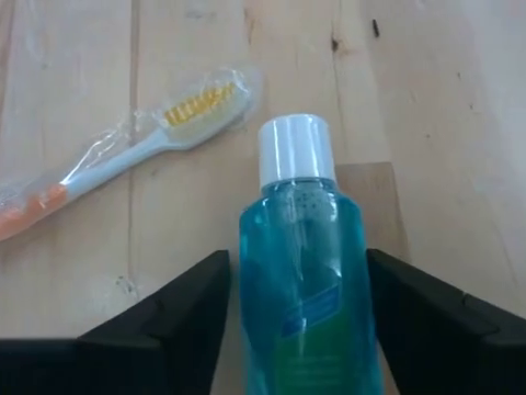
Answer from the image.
What gripper opening do I need for the white cap in cm? 2.1
How long would a straight line from the white cap near x=294, y=148 to the blue mouthwash bottle near x=300, y=273 be in cm? 3.5
please estimate depth for the blue mouthwash bottle
In cm, please. 8.7
